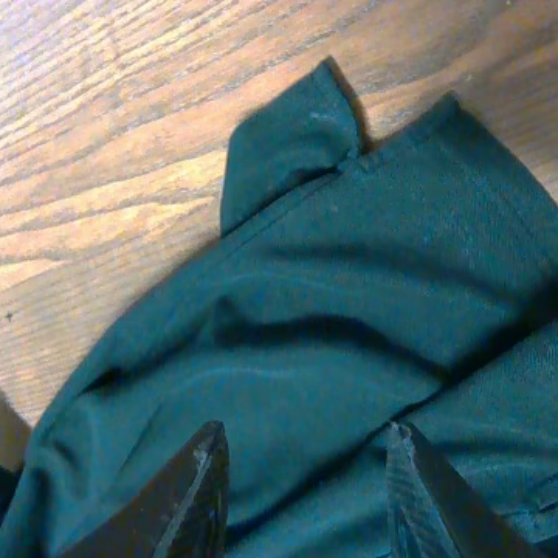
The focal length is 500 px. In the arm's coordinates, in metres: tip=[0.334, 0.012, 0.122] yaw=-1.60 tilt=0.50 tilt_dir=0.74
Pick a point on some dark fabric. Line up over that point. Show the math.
Dark fabric: pixel (400, 295)
Going straight down, the gripper lands at: (418, 338)
Offset right in the picture ~ -0.009 m
Offset up in the picture ~ 0.018 m
Picture right, in the arm's axes = (cos(yaw), sin(yaw)) = (cos(-1.60), sin(-1.60)) = (-0.029, -1.000)
Picture up, in the arm's axes = (-sin(yaw), cos(yaw)) = (1.000, -0.029)
Move = offset right * picture right + offset up * picture up = -0.009 * (-0.029, -1.000) + 0.018 * (1.000, -0.029) = (0.018, 0.008) m
Goal = tip + move = (0.334, 0.012) + (0.018, 0.008) = (0.352, 0.020) m
Length of the move = sqrt(0.018**2 + 0.008**2) = 0.01970 m
Already lined up (within 0.02 m)? 0.01970 < 0.02, so yes
